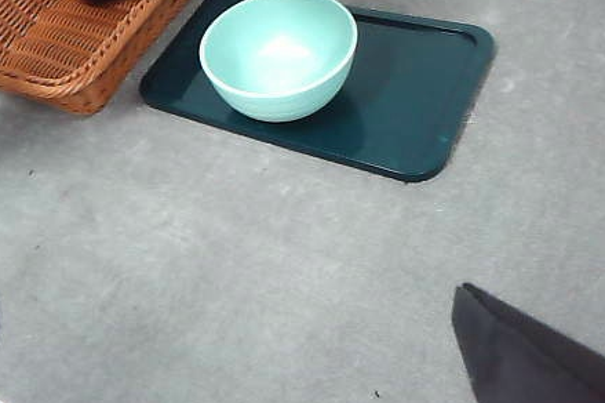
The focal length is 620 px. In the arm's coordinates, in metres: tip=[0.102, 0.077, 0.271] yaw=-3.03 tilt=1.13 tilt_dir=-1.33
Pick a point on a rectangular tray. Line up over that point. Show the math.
Rectangular tray: pixel (393, 123)
Spot straight below the gripper: below the image
Offset right in the image: about 0.066 m
Offset up in the image: about 0.273 m
Image right, in the arm's axes = (cos(yaw), sin(yaw)) = (cos(-3.03), sin(-3.03)) = (-0.994, -0.111)
Image up, in the arm's axes = (-sin(yaw), cos(yaw)) = (0.111, -0.994)
Move = offset right * image right + offset up * image up = 0.066 * (-0.994, -0.111) + 0.273 * (0.111, -0.994) = (-0.035, -0.279) m
Goal = tip + move = (0.102, 0.077) + (-0.035, -0.279) = (0.067, -0.202) m
Length of the move = sqrt((-0.035)^2 + (-0.279)^2) = 0.281 m
Already lined up (within 0.02 m)? 0.281 >= 0.02, so no
